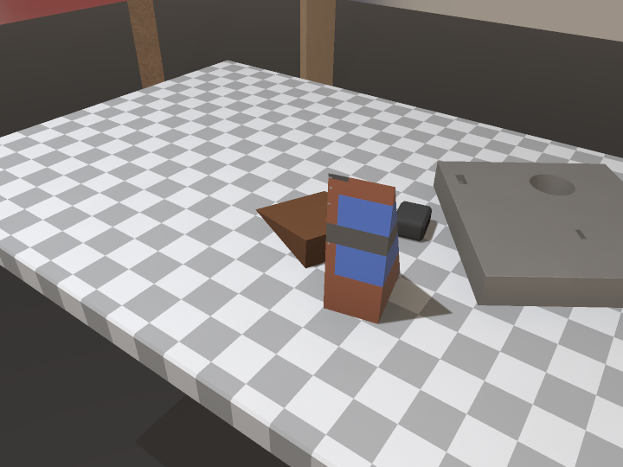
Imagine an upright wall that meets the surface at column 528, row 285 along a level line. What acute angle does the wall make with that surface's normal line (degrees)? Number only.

90

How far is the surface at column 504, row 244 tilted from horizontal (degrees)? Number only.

0

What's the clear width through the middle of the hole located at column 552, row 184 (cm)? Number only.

4.1

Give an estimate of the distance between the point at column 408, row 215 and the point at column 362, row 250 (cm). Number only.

12.7

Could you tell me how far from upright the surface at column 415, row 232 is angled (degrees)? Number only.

0

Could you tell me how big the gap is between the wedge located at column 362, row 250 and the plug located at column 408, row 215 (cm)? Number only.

4.7

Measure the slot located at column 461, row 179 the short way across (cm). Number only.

0.8

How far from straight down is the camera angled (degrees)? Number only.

55

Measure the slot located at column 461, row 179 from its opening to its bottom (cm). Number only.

0.6

